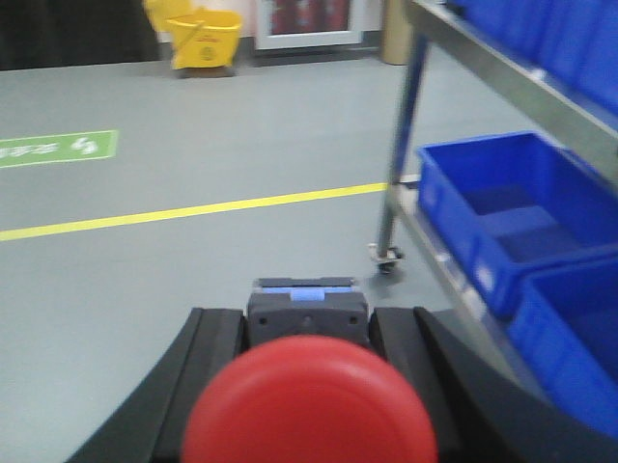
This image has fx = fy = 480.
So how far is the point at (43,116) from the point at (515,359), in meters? Somewhere around 2.54 m.
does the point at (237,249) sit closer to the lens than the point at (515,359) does No.
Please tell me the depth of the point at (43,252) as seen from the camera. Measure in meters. Around 1.70 m.
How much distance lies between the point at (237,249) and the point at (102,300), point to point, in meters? approx 0.47 m
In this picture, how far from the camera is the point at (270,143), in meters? Estimated at 2.34 m.
